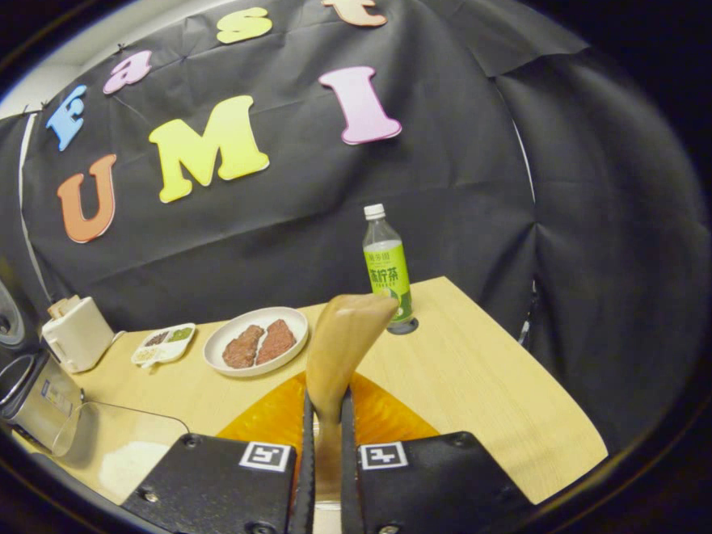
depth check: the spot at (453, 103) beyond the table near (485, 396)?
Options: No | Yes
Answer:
Yes
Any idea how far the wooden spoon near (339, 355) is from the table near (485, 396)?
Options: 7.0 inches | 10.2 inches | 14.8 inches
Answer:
10.2 inches
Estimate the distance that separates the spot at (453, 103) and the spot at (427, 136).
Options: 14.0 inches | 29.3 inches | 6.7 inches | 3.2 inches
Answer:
6.7 inches
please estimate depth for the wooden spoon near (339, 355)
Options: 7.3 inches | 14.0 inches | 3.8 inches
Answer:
3.8 inches
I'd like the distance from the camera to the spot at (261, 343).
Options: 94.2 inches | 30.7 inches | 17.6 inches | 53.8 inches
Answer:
17.6 inches
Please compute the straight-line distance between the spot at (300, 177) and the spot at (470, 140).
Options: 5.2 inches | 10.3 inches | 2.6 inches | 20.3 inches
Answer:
20.3 inches
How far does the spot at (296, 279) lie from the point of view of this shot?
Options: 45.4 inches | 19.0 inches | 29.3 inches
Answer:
29.3 inches
